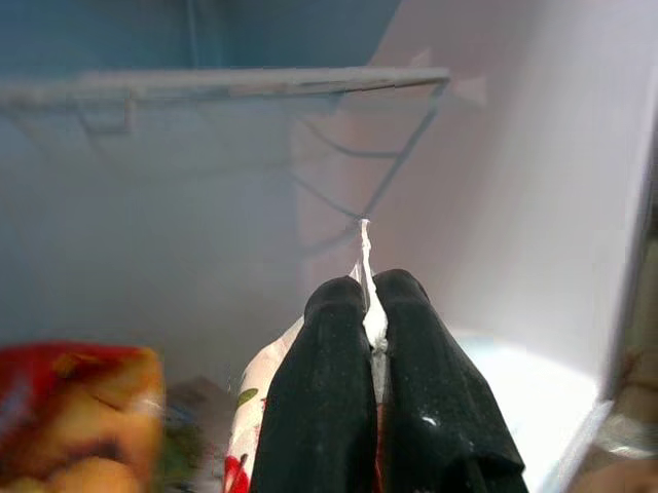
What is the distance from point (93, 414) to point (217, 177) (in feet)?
0.572

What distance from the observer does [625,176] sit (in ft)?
0.689

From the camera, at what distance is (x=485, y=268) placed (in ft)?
0.919

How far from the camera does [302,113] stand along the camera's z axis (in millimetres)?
309

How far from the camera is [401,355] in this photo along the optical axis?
2.51 inches

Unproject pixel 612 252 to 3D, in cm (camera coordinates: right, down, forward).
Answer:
(15.0, 0.3, 22.5)

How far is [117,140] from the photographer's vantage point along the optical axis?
0.773ft

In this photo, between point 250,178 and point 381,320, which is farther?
point 250,178

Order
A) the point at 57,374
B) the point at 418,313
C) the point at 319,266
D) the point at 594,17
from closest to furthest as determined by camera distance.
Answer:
the point at 418,313, the point at 57,374, the point at 594,17, the point at 319,266

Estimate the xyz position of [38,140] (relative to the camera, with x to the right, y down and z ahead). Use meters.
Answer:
(-0.150, -0.055, 0.211)

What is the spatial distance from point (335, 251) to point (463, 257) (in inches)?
4.36

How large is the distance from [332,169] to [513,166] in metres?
0.140

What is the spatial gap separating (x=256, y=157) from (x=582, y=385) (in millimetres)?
259

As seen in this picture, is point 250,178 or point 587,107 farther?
point 250,178

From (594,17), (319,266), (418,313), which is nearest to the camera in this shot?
(418,313)

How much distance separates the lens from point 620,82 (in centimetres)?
19.9

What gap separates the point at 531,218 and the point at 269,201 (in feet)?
0.579

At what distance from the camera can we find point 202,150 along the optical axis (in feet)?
0.887

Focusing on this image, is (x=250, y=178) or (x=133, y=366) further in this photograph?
(x=250, y=178)

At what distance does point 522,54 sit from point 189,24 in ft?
0.903

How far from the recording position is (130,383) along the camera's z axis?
15.2 cm

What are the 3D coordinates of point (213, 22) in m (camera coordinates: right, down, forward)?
(-0.107, -0.200, 0.369)

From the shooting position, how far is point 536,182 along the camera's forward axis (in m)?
0.240
